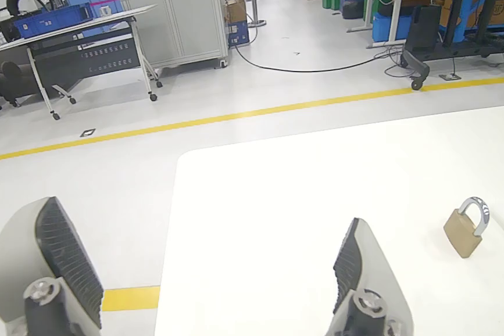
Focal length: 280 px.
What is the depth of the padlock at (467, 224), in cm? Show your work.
Physical size ≈ 3.9 cm
Opposite edges: (451, 212), (482, 236)
Size in pixels = √((482 - 451)² + (236 - 212)²) = 39 px
Depth = focal length × physical size / size in pixels = 280 × 3.9 / 39 = 28.0 cm
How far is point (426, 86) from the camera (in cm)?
195.2
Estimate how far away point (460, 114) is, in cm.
46.8
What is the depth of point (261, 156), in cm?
47.9
